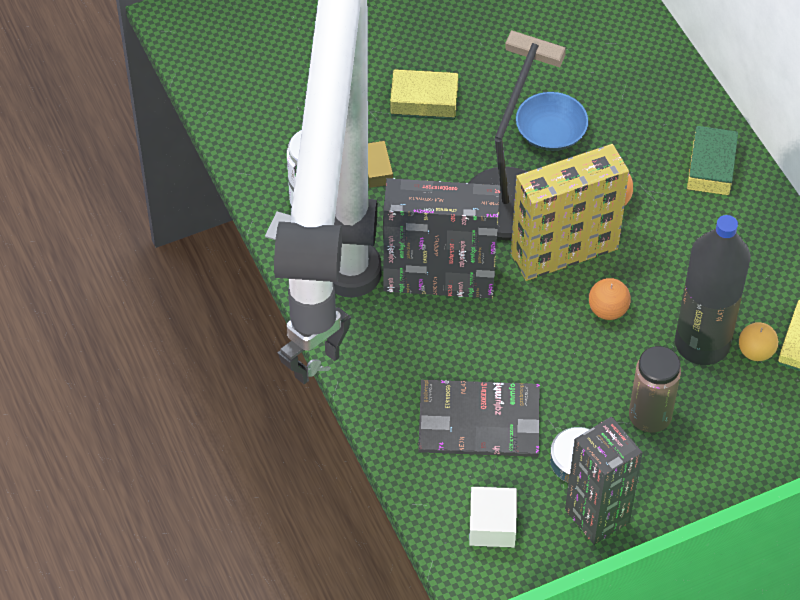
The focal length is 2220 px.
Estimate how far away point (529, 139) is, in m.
3.673
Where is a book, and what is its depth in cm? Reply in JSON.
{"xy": [479, 418], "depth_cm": 339.5}
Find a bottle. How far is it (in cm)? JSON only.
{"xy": [712, 294], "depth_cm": 330.7}
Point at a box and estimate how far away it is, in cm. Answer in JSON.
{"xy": [603, 480], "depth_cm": 312.7}
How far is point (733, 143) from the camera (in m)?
3.666
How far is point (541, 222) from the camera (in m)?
3.435
